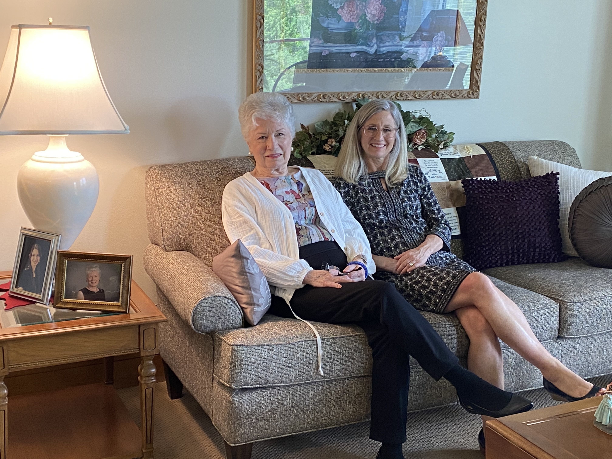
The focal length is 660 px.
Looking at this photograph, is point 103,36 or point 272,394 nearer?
point 272,394

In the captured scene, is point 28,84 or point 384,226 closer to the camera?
point 28,84

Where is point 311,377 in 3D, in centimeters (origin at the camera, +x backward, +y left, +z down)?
(-202, -2, 45)

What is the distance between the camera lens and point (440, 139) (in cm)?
304

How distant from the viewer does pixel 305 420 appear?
205 cm

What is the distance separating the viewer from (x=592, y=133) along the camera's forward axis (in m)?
3.65

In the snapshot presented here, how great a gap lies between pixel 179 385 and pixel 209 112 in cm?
110

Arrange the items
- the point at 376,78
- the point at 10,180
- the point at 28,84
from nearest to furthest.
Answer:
the point at 28,84, the point at 10,180, the point at 376,78

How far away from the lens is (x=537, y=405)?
254cm

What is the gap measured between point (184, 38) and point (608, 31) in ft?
7.58

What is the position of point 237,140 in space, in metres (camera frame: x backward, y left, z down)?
(-2.79, 0.29, -0.38)

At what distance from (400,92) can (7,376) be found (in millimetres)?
2033

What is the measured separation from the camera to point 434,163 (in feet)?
9.61

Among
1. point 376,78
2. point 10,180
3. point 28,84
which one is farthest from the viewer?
point 376,78

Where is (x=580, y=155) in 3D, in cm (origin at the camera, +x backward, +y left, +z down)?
(-367, -152, -41)

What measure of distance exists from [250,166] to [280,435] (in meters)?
1.08

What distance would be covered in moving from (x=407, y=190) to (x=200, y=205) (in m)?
0.82

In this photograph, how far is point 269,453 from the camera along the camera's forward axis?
2.20 meters

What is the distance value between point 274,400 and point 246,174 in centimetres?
85

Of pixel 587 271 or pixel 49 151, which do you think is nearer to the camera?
pixel 49 151

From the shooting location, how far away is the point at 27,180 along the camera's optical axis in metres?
2.07

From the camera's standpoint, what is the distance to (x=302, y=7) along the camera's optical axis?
277 centimetres

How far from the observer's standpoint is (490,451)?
1574 millimetres
